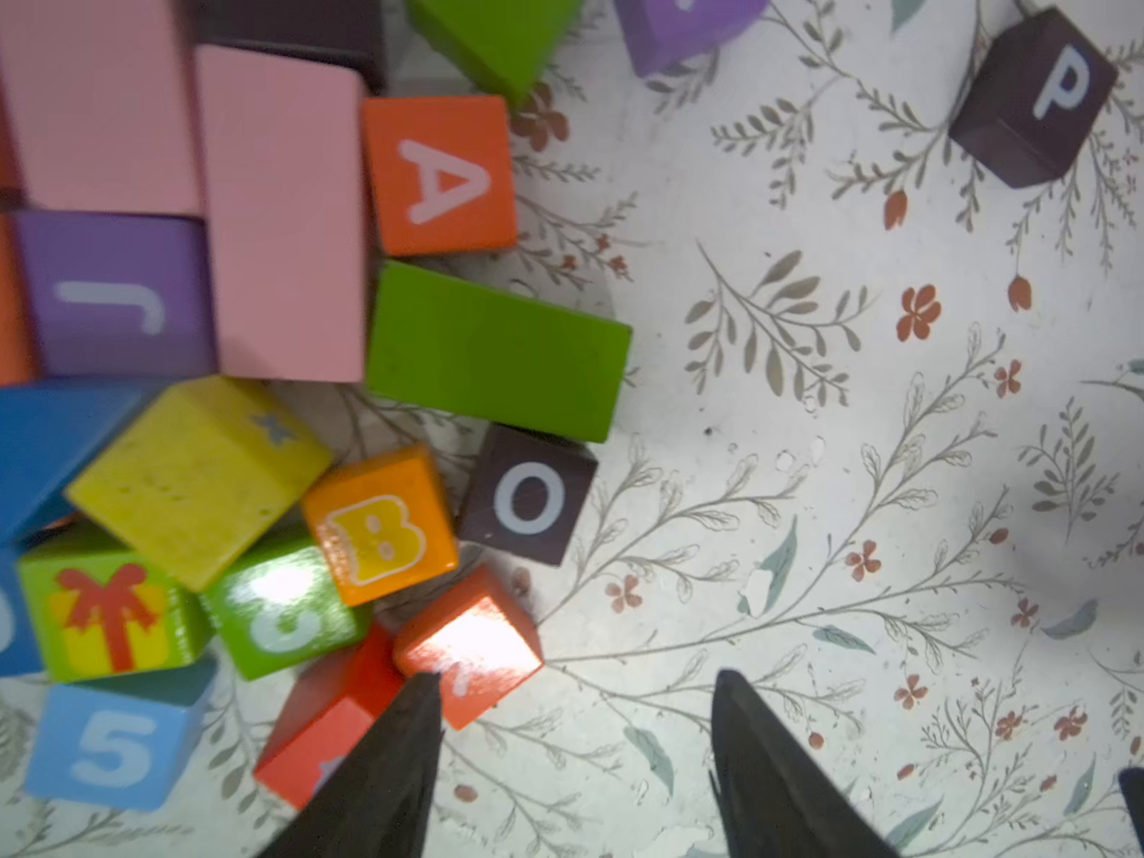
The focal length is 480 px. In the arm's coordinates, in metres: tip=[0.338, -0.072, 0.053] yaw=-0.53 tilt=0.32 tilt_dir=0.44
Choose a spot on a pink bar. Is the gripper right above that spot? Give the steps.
Pink bar: at (94, 61)
Going straight down, the gripper lands at: (555, 559)
Error right in the image ≈ -0.088 m
Error up in the image ≈ 0.114 m
Image right, in the arm's axes = (cos(yaw), sin(yaw)) = (cos(-0.53), sin(-0.53)) = (0.863, -0.506)
Image up, in the arm's axes = (-sin(yaw), cos(yaw)) = (0.506, 0.863)
Move = error right * image right + error up * image up = -0.088 * (0.863, -0.506) + 0.114 * (0.506, 0.863) = (-0.018, 0.143) m
New position = tip + move = (0.338, -0.072) + (-0.018, 0.143) = (0.320, 0.071) m
Length of the move = sqrt((-0.018)^2 + 0.143^2) = 0.144 m
Lined up (within 0.02 m)? 0.144 >= 0.02, so no
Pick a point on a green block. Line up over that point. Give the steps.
Green block: at (508, 359)
Going straight down, the gripper lands at: (555, 559)
Error right in the image ≈ -0.013 m
Error up in the image ≈ 0.060 m
Image right, in the arm's axes = (cos(yaw), sin(yaw)) = (cos(-0.53), sin(-0.53)) = (0.863, -0.506)
Image up, in the arm's axes = (-sin(yaw), cos(yaw)) = (0.506, 0.863)
Move = error right * image right + error up * image up = -0.013 * (0.863, -0.506) + 0.060 * (0.506, 0.863) = (0.019, 0.058) m
New position = tip + move = (0.338, -0.072) + (0.019, 0.058) = (0.357, -0.014) m
Length of the move = sqrt(0.019^2 + 0.058^2) = 0.061 m
Lined up before the move (within 0.02 m)? 0.061 >= 0.02, so no
